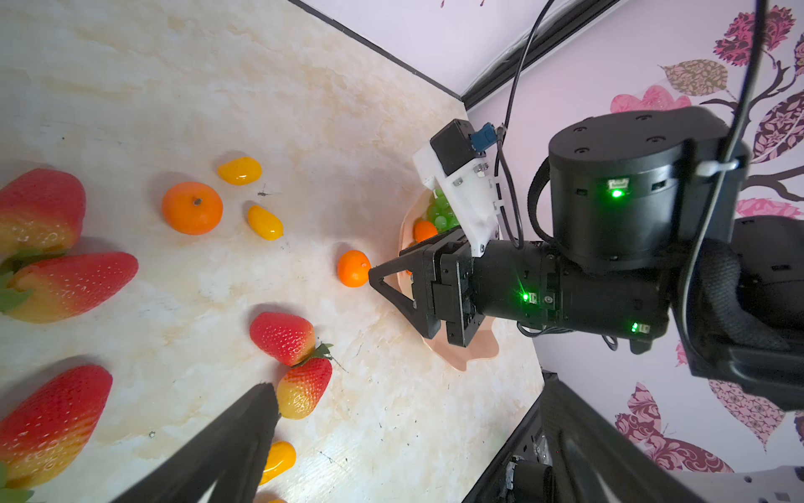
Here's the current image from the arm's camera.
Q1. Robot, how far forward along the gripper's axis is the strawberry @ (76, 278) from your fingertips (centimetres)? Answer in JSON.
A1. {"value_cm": 8.1}

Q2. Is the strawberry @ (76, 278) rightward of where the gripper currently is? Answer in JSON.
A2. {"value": false}

